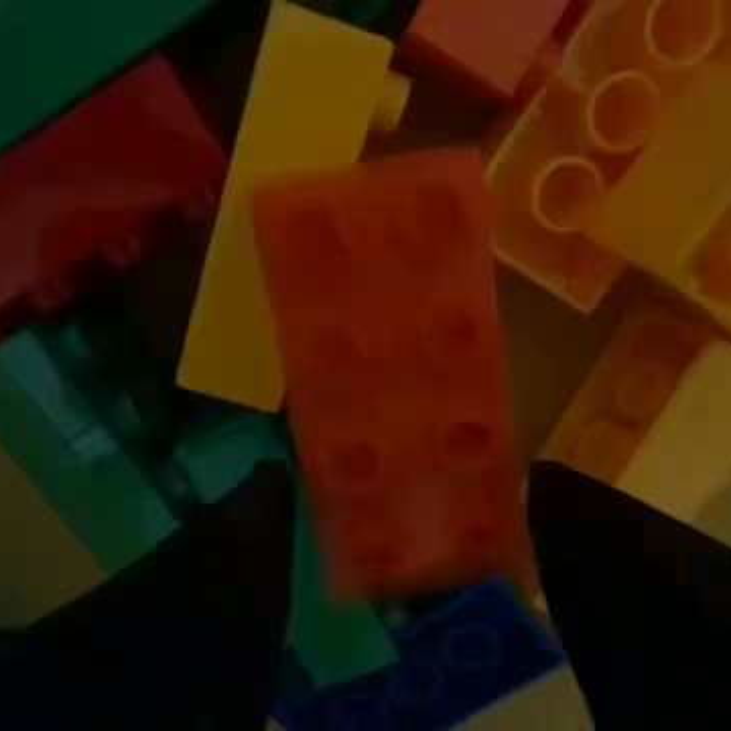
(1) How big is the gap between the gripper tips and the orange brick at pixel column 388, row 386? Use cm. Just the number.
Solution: 2.3
